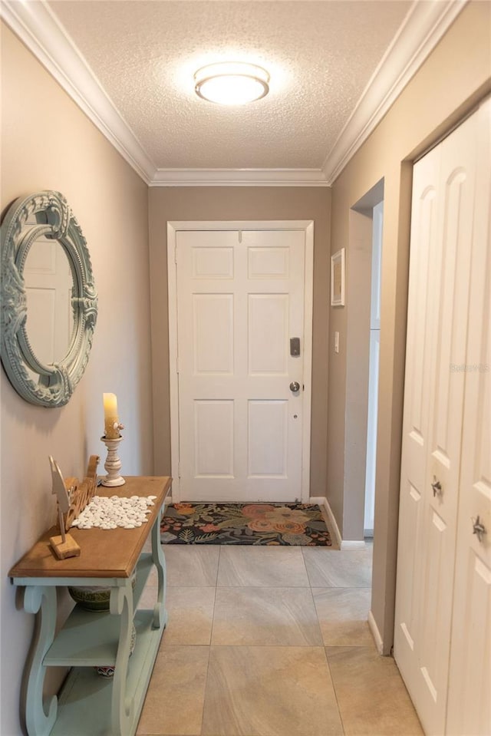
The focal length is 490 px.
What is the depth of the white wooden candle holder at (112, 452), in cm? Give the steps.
Edges: (117, 425), (117, 487)
Real size: about 27.0 cm
Size in pixels = 487 - 425 = 62 px
Distance = focal length * real size / size in pixels = 490 * 27.0 / 62 = 213.4 cm
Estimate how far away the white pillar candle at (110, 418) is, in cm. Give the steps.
Edges: (109, 392), (112, 439)
Real size: about 19.9 cm
Size in pixels = sqrt((112 - 109)^2 + (439 - 392)^2) = 47 px
Distance = focal length * real size / size in pixels = 490 * 19.9 / 47 = 207.5 cm
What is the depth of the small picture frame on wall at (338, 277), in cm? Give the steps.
Edges: (337, 251), (337, 307)
Real size: about 35.6 cm
Size in pixels = 307 - 251 = 56 px
Distance = focal length * real size / size in pixels = 490 * 35.6 / 56 = 311.5 cm
